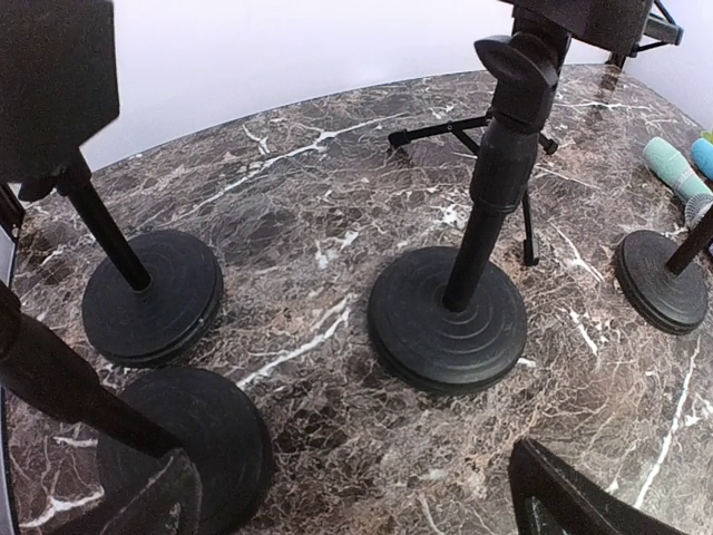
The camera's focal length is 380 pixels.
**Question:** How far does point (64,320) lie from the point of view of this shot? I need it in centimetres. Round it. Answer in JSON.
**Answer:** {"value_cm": 25}

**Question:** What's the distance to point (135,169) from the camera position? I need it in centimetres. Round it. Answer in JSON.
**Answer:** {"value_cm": 36}

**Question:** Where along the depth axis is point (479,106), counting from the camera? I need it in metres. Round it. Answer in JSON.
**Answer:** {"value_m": 0.44}

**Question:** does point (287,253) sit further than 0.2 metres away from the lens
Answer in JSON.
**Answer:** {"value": true}

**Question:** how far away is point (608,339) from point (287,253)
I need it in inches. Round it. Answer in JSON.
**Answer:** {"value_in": 10}

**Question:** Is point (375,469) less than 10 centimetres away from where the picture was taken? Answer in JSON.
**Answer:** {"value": false}

